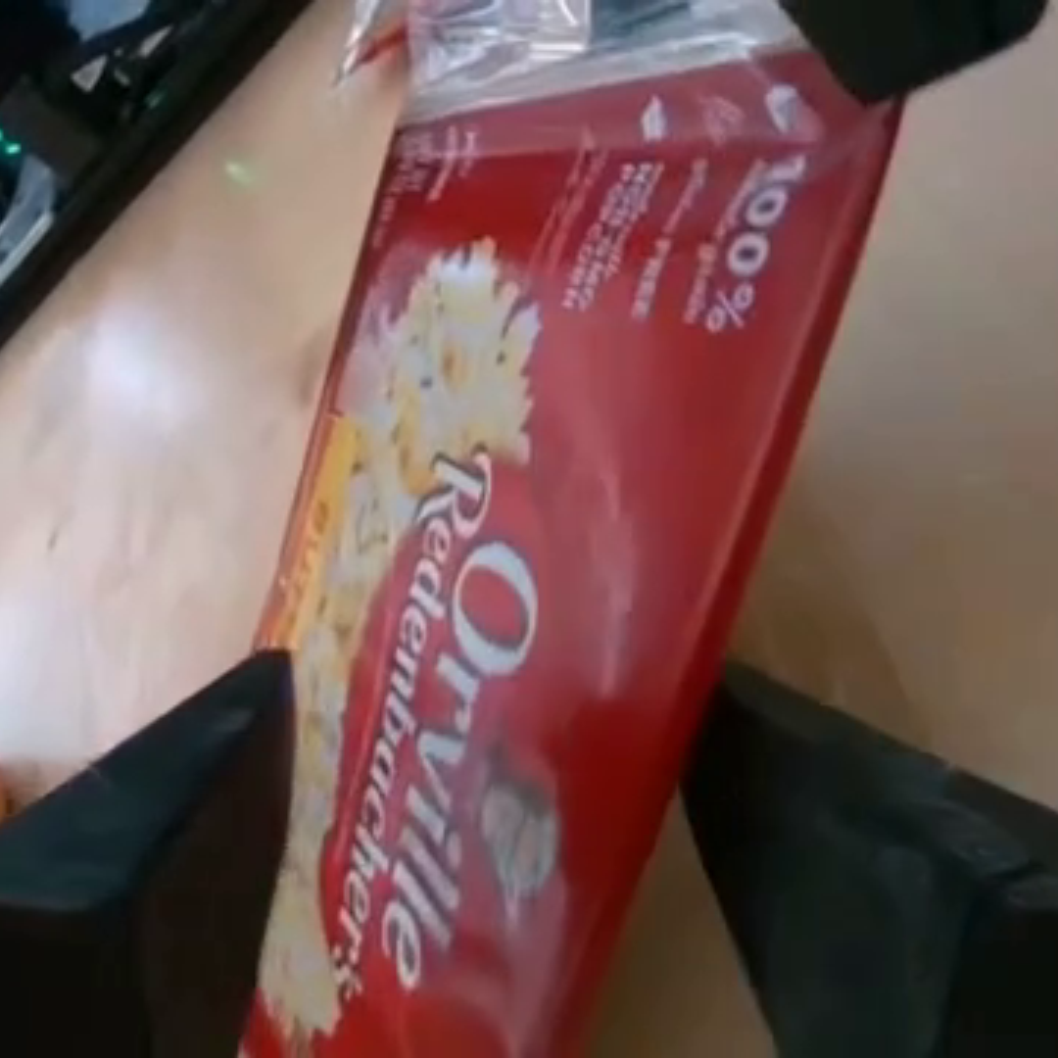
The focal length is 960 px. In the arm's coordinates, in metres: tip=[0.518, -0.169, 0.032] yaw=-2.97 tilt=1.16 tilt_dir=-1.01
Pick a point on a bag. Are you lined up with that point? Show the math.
Bag: at (574, 530)
Going straight down, the gripper lands at: (492, 704)
Error right in the picture ≈ 0.020 m
Error up in the picture ≈ 0.008 m
Picture right, in the arm's axes = (cos(yaw), sin(yaw)) = (cos(-2.97), sin(-2.97)) = (-0.985, -0.171)
Picture up, in the arm's axes = (-sin(yaw), cos(yaw)) = (0.171, -0.985)
Move = error right · picture right + error up · picture up = 0.020 · (-0.985, -0.171) + 0.008 · (0.171, -0.985) = (-0.018, -0.011) m
Goal = tip + move = (0.518, -0.169) + (-0.018, -0.011) = (0.500, -0.180) m
Length of the move = √((-0.018)² + (-0.011)²) = 0.021 m
Lined up (within 0.02 m)? 0.021 ≥ 0.02, so no
